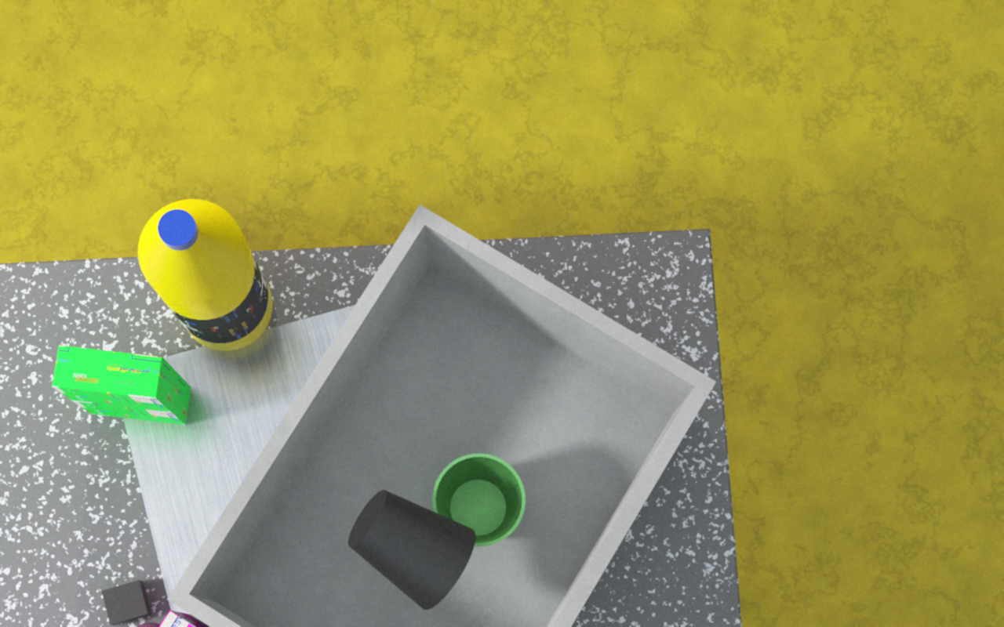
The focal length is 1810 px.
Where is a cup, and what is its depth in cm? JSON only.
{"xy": [412, 546], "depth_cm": 153.2}
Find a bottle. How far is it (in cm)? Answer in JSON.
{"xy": [205, 273], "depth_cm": 147.5}
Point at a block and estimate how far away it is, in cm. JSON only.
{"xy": [126, 603], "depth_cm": 165.5}
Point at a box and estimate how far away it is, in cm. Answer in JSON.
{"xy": [121, 385], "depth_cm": 154.6}
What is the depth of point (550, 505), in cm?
169.9
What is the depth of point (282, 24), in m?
2.615
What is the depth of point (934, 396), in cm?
253.0
